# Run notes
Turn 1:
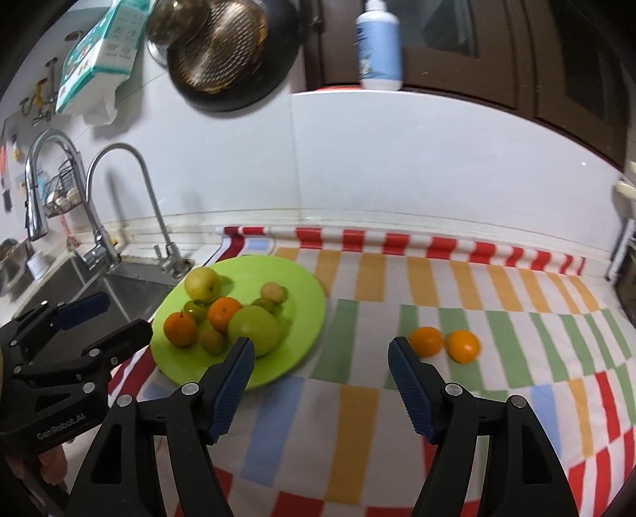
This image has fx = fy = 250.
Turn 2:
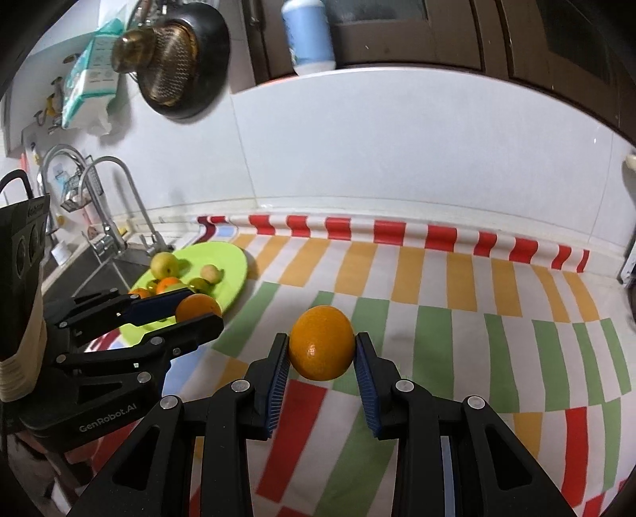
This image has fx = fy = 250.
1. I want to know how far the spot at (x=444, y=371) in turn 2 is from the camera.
Its depth is about 0.189 m.
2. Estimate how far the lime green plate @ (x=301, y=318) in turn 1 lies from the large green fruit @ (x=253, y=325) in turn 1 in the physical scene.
Just about 0.063 m.
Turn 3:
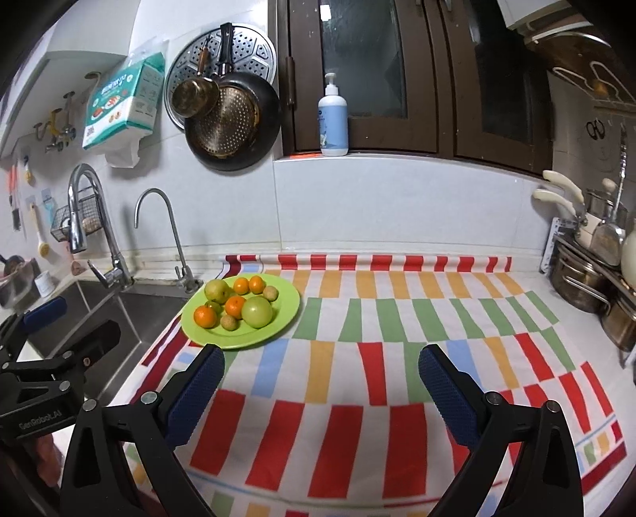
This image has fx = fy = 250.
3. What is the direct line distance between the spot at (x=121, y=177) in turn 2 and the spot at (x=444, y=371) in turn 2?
Roughly 0.827 m in a straight line.
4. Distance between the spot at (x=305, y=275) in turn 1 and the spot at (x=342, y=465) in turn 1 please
That's roughly 0.226 m.
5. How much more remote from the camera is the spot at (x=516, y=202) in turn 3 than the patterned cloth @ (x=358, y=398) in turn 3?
0.174 m.
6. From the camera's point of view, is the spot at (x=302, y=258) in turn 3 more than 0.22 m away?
yes
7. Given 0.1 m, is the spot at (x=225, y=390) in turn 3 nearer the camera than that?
no
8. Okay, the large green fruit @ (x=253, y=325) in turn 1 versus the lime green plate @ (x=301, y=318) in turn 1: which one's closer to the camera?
Pretty sure it's the large green fruit.
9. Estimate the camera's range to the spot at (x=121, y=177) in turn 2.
0.484 m, roughly.
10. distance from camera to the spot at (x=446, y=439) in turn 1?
About 0.050 m.
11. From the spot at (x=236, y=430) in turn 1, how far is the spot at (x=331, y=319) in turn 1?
~0.159 m
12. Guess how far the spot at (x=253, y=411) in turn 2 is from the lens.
Somewhere near 0.071 m.
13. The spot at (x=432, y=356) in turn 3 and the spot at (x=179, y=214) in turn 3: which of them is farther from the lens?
It would be the spot at (x=179, y=214) in turn 3.
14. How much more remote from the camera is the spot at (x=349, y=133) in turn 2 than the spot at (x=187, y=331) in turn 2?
0.158 m farther.
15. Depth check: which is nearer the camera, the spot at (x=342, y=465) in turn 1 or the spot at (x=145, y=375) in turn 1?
The spot at (x=342, y=465) in turn 1 is in front.
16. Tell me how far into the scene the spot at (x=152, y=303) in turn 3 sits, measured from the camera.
The spot at (x=152, y=303) in turn 3 sits about 0.491 m away.
